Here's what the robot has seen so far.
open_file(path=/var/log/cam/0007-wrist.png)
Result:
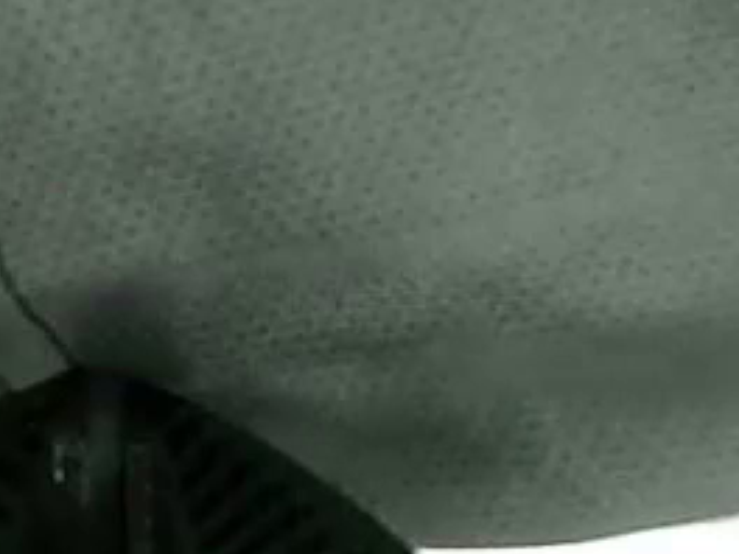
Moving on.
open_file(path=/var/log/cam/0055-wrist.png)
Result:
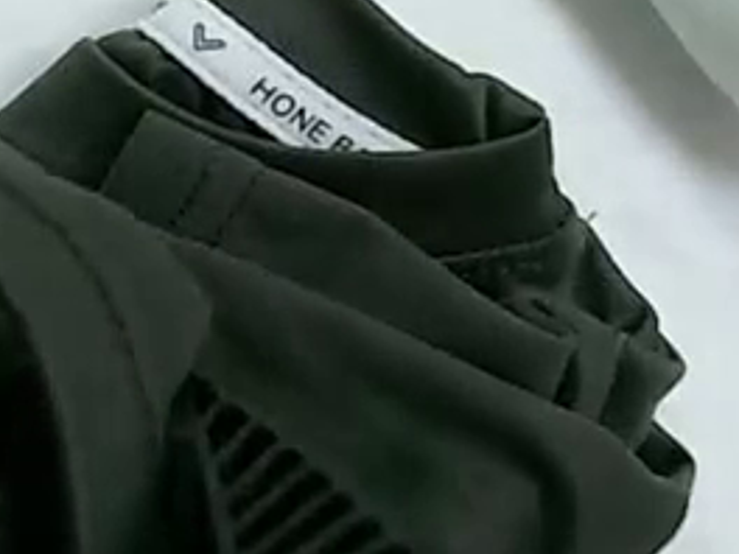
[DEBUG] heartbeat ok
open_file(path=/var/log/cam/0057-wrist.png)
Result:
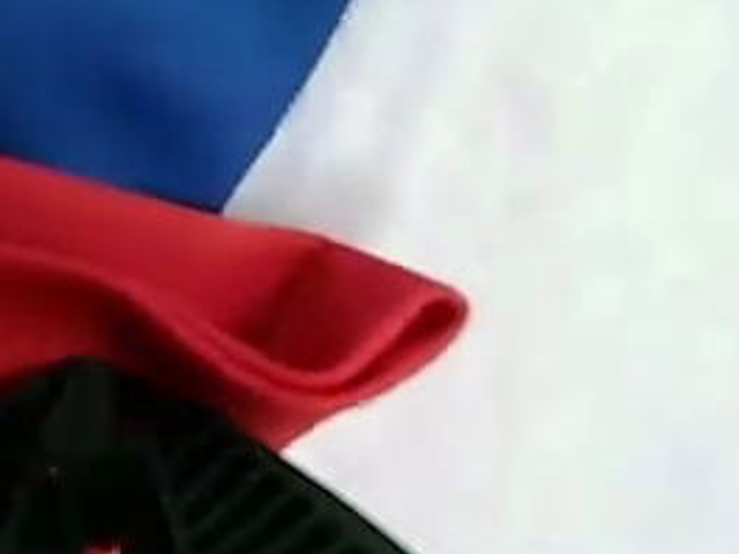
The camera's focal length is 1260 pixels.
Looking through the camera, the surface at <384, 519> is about 5.5 inches away.
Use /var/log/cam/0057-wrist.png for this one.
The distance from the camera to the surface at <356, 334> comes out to 4.9 inches.
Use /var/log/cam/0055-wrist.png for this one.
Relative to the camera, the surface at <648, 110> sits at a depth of 8.5 inches.
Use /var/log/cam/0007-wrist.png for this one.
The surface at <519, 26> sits 4.2 inches from the camera.
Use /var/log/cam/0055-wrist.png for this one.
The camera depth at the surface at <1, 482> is 4.2 inches.
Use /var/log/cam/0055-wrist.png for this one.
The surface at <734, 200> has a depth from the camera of 8.5 inches.
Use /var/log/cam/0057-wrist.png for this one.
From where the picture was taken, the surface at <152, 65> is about 4.6 inches away.
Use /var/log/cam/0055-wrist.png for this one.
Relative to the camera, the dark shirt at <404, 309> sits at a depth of 7.2 inches.
